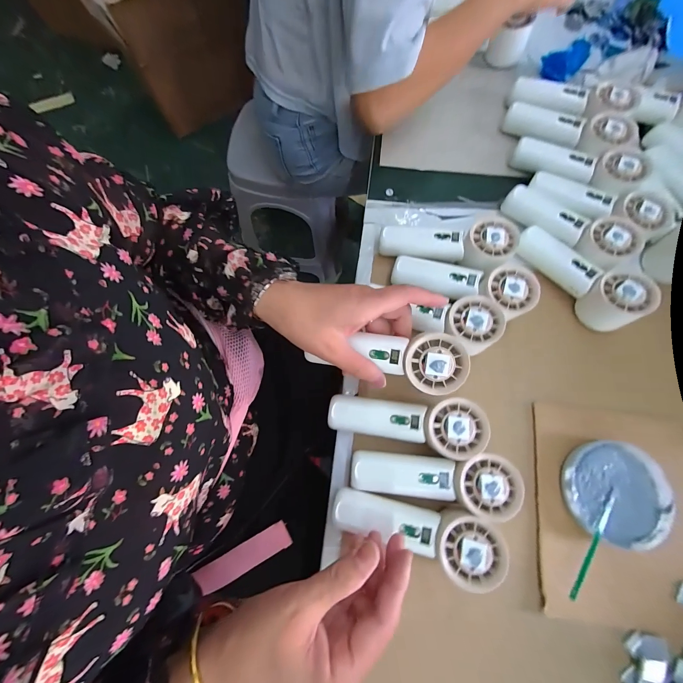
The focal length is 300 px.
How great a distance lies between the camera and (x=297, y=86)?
0.51 metres

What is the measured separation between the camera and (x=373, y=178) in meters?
0.43

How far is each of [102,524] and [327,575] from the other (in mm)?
149

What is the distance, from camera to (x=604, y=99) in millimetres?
407

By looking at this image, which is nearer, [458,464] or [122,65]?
[458,464]

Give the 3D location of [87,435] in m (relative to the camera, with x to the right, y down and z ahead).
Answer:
(-0.137, 0.051, 0.163)

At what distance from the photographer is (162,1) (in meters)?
1.01

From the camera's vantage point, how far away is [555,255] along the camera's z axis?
368mm

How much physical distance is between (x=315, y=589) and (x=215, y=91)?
5.453 ft

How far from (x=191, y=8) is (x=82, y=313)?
149.6 centimetres

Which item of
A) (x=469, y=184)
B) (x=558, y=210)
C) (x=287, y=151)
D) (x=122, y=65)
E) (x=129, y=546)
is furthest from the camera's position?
(x=122, y=65)

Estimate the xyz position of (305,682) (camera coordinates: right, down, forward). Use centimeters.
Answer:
(-2.3, 21.7, 19.2)

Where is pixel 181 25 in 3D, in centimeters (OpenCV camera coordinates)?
(-57.2, -112.9, 107.7)

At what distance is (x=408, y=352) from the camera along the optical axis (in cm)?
28.7

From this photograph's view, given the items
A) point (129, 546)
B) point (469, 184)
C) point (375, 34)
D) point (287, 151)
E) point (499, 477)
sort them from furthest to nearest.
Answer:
point (287, 151)
point (469, 184)
point (375, 34)
point (499, 477)
point (129, 546)

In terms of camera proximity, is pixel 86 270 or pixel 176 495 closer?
pixel 86 270

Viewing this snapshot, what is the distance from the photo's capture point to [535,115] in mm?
427

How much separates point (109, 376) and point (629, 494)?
1.595ft

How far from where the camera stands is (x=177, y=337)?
22.1 centimetres

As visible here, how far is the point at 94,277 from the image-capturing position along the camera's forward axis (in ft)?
0.55

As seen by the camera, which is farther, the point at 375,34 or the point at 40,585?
the point at 375,34

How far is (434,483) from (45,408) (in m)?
0.30

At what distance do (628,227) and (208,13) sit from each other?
58.53 inches
